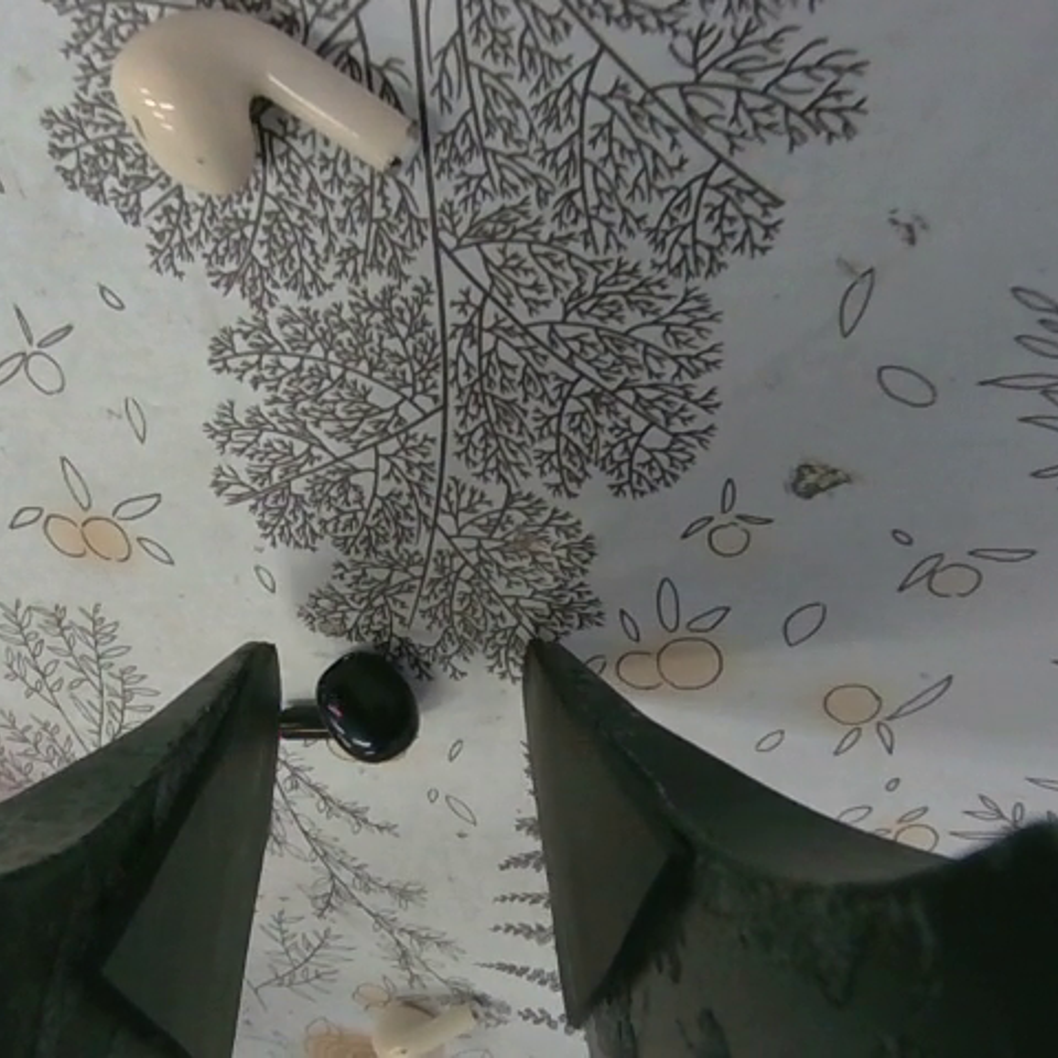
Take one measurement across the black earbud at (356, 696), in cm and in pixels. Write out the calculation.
Physical size: about 1.6 cm
Edges: (342, 746), (370, 653)
Size in the image = sqrt((370 - 342)^2 + (746 - 653)^2) = 97 px
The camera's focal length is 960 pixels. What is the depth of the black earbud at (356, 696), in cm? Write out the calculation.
Distance = focal length * physical size / size in the image = 960 * 1.6 / 97 = 15.8 cm
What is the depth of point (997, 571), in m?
0.120
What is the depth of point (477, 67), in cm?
9.8
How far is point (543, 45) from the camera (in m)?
0.095
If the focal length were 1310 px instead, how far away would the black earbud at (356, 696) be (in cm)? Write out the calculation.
Distance = focal length * physical size / size in the image = 1310 * 1.6 / 97 = 21.6 cm
